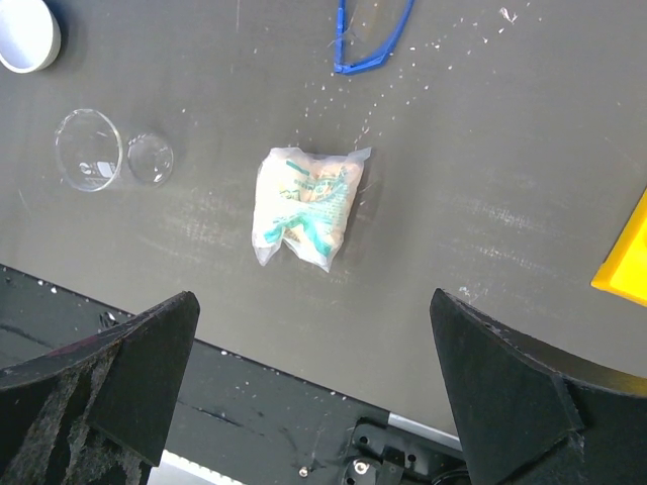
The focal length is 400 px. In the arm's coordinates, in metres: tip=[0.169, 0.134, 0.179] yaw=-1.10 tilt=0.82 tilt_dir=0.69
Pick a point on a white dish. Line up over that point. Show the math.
White dish: pixel (30, 32)
Going straight down, the gripper lands at: (365, 255)
Error right in the image ≈ -0.288 m
Error up in the image ≈ 0.187 m
Image right, in the arm's axes = (cos(yaw), sin(yaw)) = (cos(-1.10), sin(-1.10)) = (0.454, -0.891)
Image up, in the arm's axes = (-sin(yaw), cos(yaw)) = (0.891, 0.454)
Move = error right × image right + error up × image up = -0.288 × (0.454, -0.891) + 0.187 × (0.891, 0.454) = (0.036, 0.342) m
New position = tip + move = (0.169, 0.134) + (0.036, 0.342) = (0.205, 0.476) m
Distance to move = √(0.036² + 0.342²) = 0.344 m
Lined up already (within 0.02 m)? 0.344 ≥ 0.02, so no
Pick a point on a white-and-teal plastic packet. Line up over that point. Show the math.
White-and-teal plastic packet: pixel (306, 191)
Going straight down, the gripper lands at: (365, 255)
Error right in the image ≈ -0.041 m
Error up in the image ≈ 0.049 m
Image right, in the arm's axes = (cos(yaw), sin(yaw)) = (cos(-1.10), sin(-1.10)) = (0.454, -0.891)
Image up, in the arm's axes = (-sin(yaw), cos(yaw)) = (0.891, 0.454)
Move = error right × image right + error up × image up = -0.041 × (0.454, -0.891) + 0.049 × (0.891, 0.454) = (0.025, 0.059) m
New position = tip + move = (0.169, 0.134) + (0.025, 0.059) = (0.194, 0.193) m
Distance to move = √(0.025² + 0.059²) = 0.064 m
Lined up already (within 0.02 m)? 0.064 ≥ 0.02, so no
